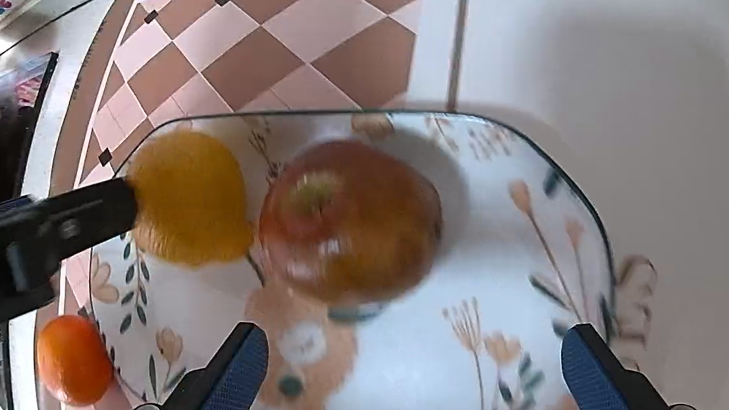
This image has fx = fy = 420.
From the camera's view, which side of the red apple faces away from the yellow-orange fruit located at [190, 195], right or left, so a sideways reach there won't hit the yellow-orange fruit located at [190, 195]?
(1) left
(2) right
(2) right
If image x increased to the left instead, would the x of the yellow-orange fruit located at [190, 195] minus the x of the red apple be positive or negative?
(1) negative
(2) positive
(2) positive
